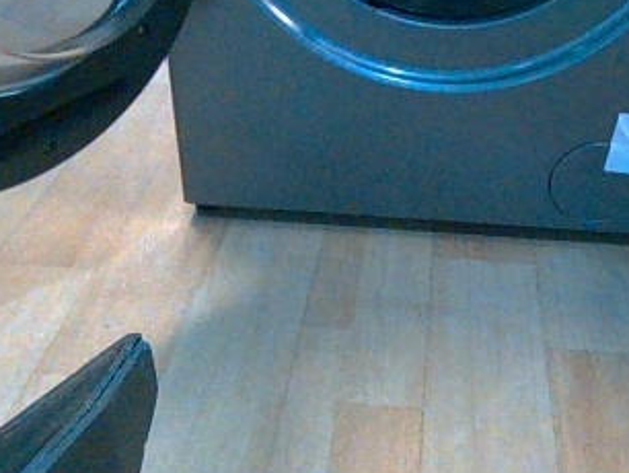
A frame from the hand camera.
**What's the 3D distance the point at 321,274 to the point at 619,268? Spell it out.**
Thirty-seven centimetres.

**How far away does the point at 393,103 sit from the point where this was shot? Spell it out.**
Ninety-six centimetres.

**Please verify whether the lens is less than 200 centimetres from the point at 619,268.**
Yes.

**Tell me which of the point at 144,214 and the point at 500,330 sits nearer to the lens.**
The point at 500,330.

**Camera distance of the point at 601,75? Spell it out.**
Ninety centimetres.

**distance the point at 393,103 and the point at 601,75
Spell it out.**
Twenty-four centimetres.

